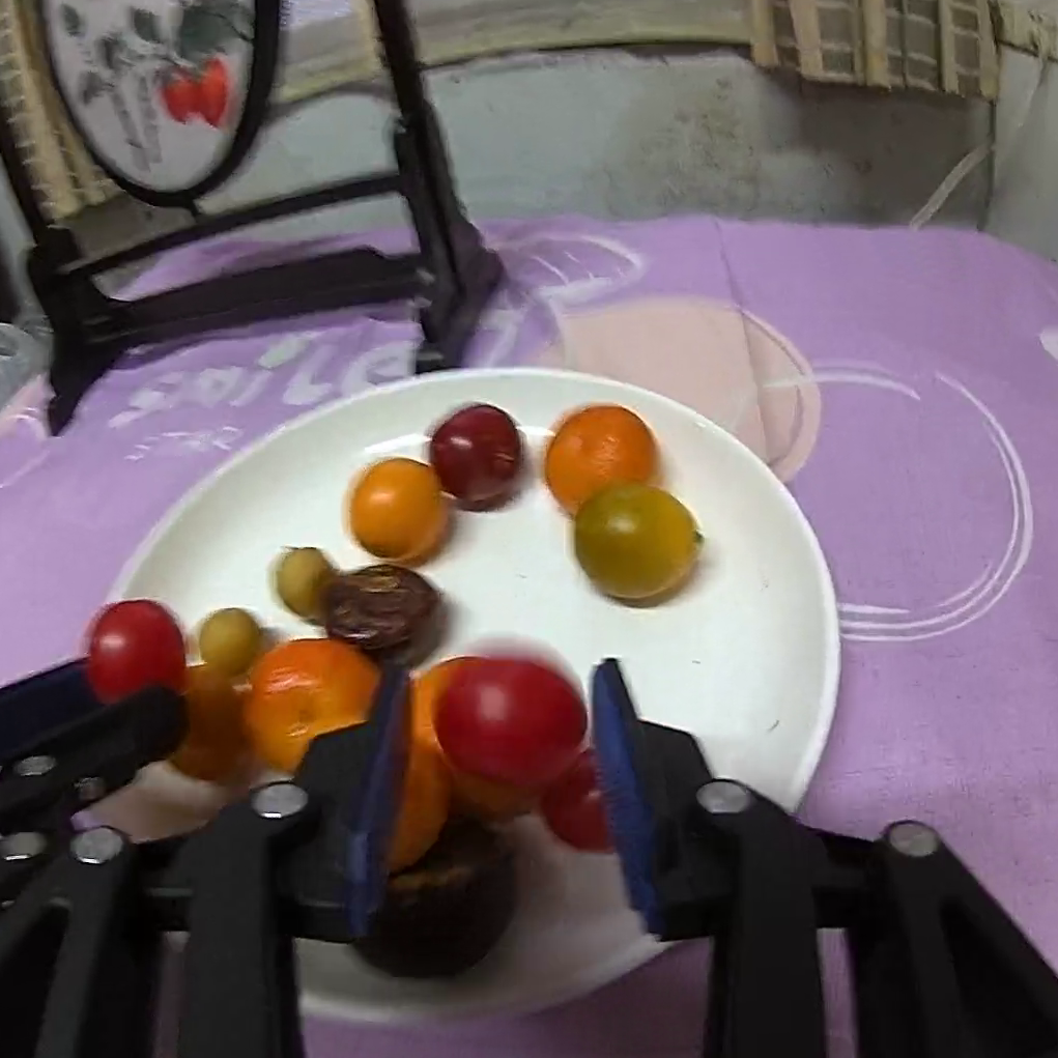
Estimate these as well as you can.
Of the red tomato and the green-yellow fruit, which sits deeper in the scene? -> The green-yellow fruit.
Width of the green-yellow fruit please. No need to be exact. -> About 4 cm.
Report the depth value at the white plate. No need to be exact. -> About 20 cm.
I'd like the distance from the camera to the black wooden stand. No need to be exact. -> About 39 cm.
